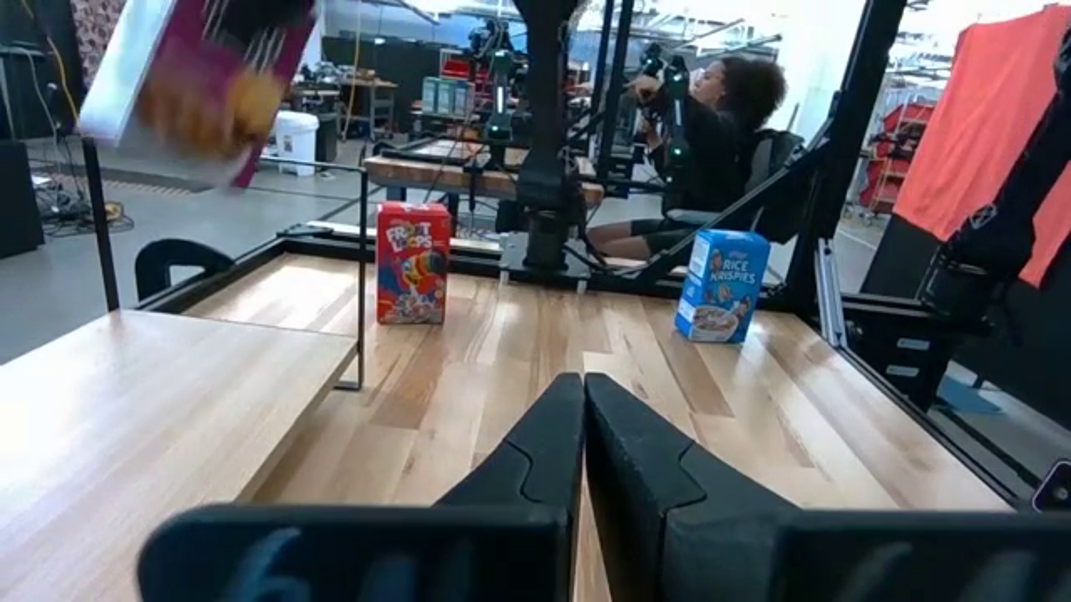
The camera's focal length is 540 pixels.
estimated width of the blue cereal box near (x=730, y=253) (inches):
3.3
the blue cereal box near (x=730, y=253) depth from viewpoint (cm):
59.5
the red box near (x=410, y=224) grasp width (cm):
7.1
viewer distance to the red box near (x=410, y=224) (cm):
54.7
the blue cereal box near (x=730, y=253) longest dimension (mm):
129
